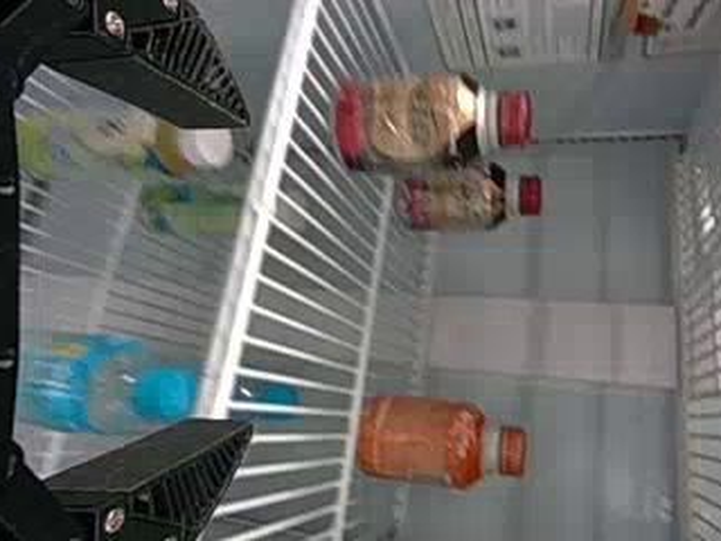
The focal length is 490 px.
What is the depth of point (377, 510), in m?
0.495
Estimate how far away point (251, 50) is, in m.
0.488
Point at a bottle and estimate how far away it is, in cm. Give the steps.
Position in the image: (429, 440)
Opposite edges: (359, 431), (526, 455)
Size in the image = √((526 - 359)² + (455 - 431)²) = 169 px
Physical size ≈ 12.8 cm
Distance = focal length · physical size / size in the image = 490 · 12.8 / 169 = 37.1 cm
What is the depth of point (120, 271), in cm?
53.8
